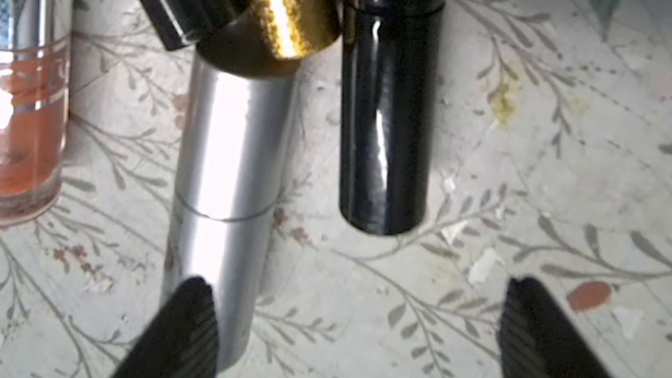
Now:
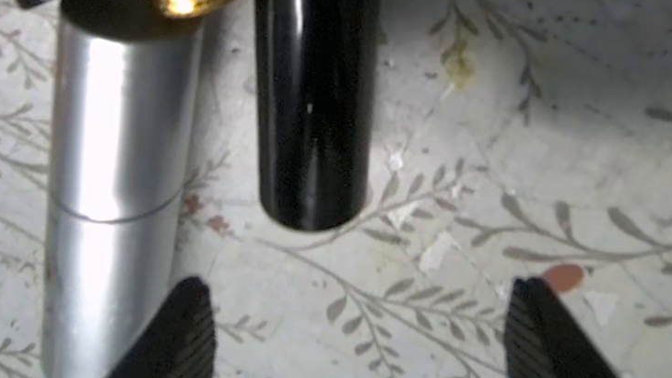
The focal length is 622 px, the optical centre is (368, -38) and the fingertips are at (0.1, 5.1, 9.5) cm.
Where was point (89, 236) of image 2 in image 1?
[207, 233]
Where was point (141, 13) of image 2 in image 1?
[258, 55]
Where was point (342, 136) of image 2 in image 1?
[406, 162]
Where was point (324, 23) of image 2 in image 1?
[396, 67]
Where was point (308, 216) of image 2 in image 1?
[379, 224]
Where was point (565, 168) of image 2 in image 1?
[592, 195]
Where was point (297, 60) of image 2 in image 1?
[373, 97]
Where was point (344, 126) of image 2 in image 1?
[408, 154]
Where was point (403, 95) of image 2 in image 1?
[456, 128]
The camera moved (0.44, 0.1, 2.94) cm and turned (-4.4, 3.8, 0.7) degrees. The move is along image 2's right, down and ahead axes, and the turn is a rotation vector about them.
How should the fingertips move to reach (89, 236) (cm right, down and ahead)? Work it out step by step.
In image 1: (207, 233)
Lens distortion: small
With the camera's turn undone = (207, 233) rotated by (4.4, -3.8, -0.7) degrees = (171, 185)
Disparity in x = 171 − 89 = 82 px
Pixels from centre = 171 − 368 = -197 px
Depth = (focal length × move right − pixels from centre × move ahead) / disparity = (622 × 0.44 − (-197) × 2.94) / 82 = (273.68 − (-579.18)) / 82 = 852.86 / 82 = 10.4 cm
Right of the camera ≈ -4.7 cm
Down from the camera ≈ 4.3 cm
Offset = (right, down, depth) − fingertips = (-4.7, 4.3, 10.4) − (0.1, 5.1, 9.5) = (-4.8, -0.8, 0.9) cm
Is that point where the fingertips would close? maybe
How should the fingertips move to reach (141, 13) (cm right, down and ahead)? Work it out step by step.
In image 1: (258, 55)
Lens distortion: small
With the camera's turn undone = (258, 55) rotated by (4.4, -3.8, -0.7) degrees = (217, 9)
Disparity in x = 217 − 141 = 76 px
Pixels from centre = 217 − 368 = -151 px
Depth = (focal length × move right − pixels from centre × move ahead) / disparity = (622 × 0.44 − (-151) × 2.94) / 76 = (273.68 − (-443.94)) / 76 = 717.62 / 76 = 9.4 cm
Right of the camera = (x − centre x) × depth / focal length = (141 − 368) × 9.4 / 622 = -3.4 cm
Down from the camera = (y − centre y) × depth / focal length = (13 − (-38)) × 9.4 / 622 = 0.8 cm
Offset = (right, down, depth) − fingertips = (-3.4, 0.8, 9.4) − (0.1, 5.1, 9.5) = (-3.5, -4.3, -0.1) cm
Is that point where the fingertips would close? no
